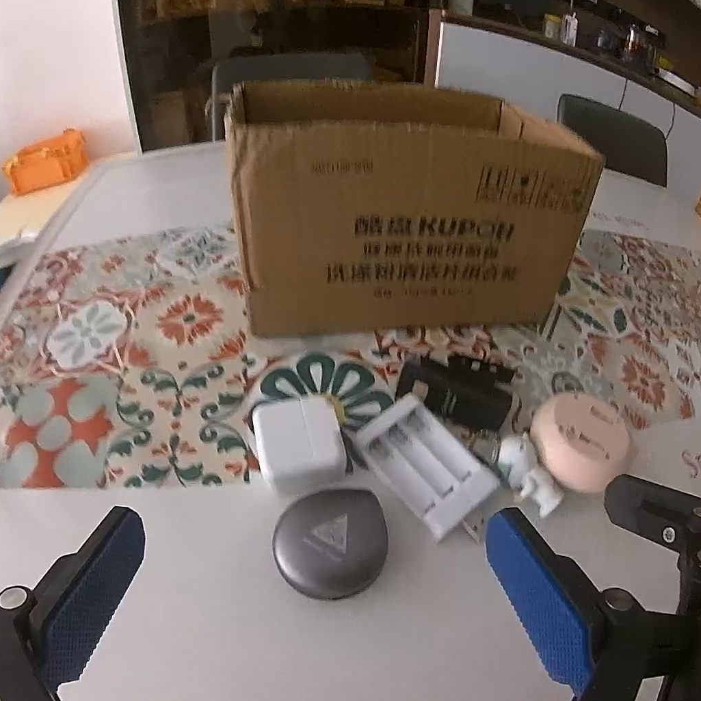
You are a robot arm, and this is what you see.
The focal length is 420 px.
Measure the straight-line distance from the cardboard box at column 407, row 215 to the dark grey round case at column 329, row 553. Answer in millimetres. Straight line: 186 millimetres.
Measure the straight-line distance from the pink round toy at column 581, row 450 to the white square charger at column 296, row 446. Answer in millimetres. Straight line: 159 millimetres.
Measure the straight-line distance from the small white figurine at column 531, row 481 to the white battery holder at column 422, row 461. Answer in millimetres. Straight line: 64 millimetres.
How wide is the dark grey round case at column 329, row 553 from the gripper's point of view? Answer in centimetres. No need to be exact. Maybe 5 centimetres.
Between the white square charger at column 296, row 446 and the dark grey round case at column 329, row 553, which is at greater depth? That's the white square charger.
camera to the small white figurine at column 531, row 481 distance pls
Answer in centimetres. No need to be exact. 21 centimetres, roughly.
